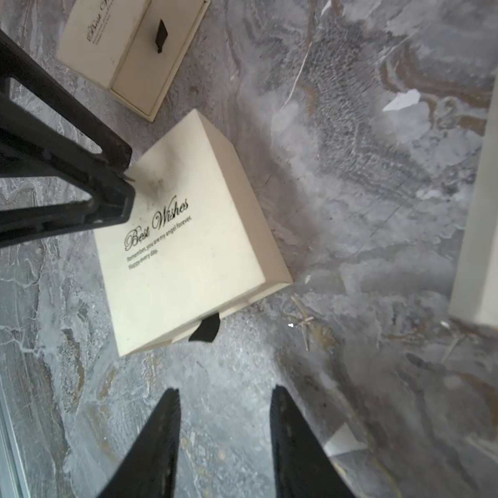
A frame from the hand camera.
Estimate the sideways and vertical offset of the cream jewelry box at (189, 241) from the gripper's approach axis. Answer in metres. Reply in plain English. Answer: The in-plane displacement from the gripper axis to the cream jewelry box at (189, 241) amounts to 0.017 m to the left and 0.038 m up.
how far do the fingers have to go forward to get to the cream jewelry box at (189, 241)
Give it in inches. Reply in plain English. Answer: Only counting the approach direction, the cream jewelry box at (189, 241) is forward of the fingertip plane by 1.6 in.
